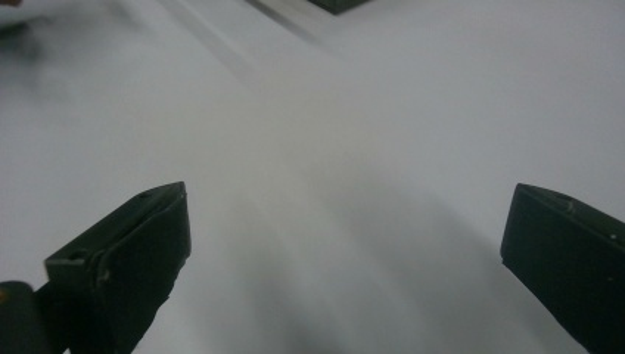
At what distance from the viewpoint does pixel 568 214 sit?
71 millimetres

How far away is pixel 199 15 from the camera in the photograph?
31.2 cm

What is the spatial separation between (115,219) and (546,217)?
98mm

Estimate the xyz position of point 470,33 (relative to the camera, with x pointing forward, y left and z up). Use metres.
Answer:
(0.265, -0.132, 0.119)

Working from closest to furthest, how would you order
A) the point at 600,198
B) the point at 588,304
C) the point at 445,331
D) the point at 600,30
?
the point at 588,304 → the point at 445,331 → the point at 600,198 → the point at 600,30

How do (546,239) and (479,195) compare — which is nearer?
(546,239)

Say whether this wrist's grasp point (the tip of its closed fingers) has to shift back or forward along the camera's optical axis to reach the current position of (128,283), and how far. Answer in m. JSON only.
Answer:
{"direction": "back", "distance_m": 0.049}

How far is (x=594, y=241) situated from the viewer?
64mm

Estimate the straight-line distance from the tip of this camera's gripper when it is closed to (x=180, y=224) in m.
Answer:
0.052

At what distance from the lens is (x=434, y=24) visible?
27.7cm

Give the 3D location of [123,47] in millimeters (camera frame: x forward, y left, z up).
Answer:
(284, 168, 115)

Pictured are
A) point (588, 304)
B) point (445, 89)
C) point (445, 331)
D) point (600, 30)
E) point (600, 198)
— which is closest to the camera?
point (588, 304)

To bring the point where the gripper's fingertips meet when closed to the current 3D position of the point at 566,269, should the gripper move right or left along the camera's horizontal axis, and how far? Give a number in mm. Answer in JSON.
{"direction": "right", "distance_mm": 47}

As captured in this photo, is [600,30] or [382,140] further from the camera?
[600,30]

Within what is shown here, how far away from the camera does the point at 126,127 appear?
220 millimetres

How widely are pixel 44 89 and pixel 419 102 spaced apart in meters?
0.288

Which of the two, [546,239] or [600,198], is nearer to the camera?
[546,239]

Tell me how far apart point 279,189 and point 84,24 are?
293mm

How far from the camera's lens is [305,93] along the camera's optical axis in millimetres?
230

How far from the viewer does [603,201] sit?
164mm

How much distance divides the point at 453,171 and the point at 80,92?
0.276 metres

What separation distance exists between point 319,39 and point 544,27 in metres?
0.187

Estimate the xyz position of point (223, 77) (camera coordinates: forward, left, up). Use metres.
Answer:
(0.248, 0.069, 0.077)

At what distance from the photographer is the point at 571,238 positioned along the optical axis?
0.226 feet

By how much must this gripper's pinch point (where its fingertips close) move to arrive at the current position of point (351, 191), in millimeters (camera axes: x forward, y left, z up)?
(65, -13, -1)

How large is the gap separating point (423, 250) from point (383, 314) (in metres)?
0.037

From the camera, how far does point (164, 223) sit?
0.252 ft
